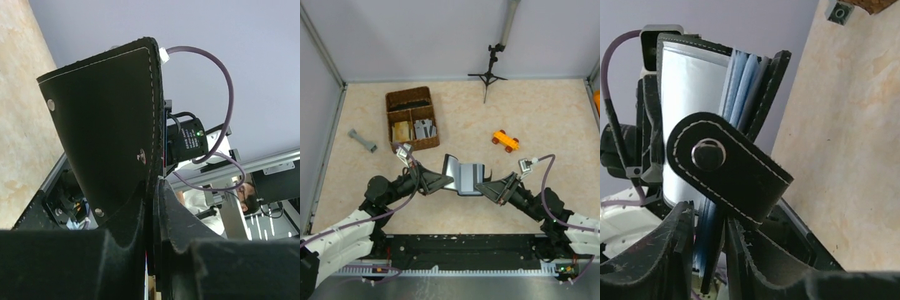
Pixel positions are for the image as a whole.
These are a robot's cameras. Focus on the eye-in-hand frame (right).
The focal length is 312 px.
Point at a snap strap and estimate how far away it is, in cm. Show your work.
Pixel: (728, 166)
Edge pixels: (675, 127), (774, 204)
Size in the image = √((774 - 675)² + (204 - 127)²) = 125 px
Real size ≈ 4.5 cm
Distance from the camera = focal length · real size / size in the image = 312 · 4.5 / 125 = 11.2 cm
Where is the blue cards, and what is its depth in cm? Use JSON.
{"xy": [740, 80], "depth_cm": 11.6}
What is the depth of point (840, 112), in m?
0.461
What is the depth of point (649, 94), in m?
0.277
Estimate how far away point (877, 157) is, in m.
0.348
